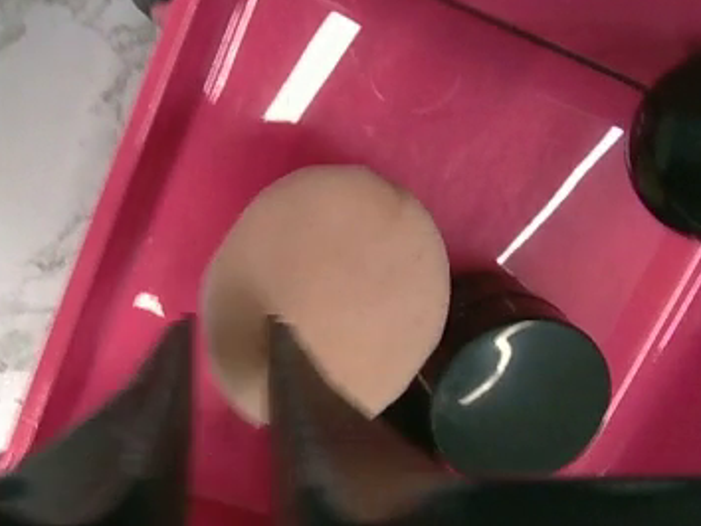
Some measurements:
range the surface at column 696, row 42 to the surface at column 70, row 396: 0.152m
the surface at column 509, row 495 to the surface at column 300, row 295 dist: 0.112m
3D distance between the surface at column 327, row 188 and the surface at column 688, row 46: 0.064m
